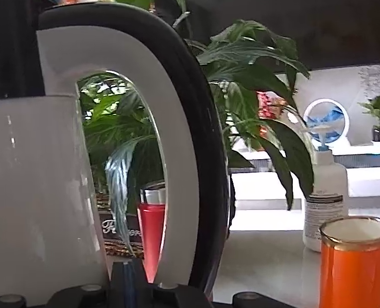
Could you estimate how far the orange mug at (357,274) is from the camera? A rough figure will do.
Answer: 33 centimetres
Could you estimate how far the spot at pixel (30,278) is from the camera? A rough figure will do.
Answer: 9 centimetres
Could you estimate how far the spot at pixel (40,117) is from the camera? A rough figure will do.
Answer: 10 centimetres
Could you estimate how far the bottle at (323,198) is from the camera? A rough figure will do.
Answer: 54 centimetres
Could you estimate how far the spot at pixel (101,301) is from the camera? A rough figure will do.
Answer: 9 centimetres
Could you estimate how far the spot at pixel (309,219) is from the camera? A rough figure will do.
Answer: 54 centimetres
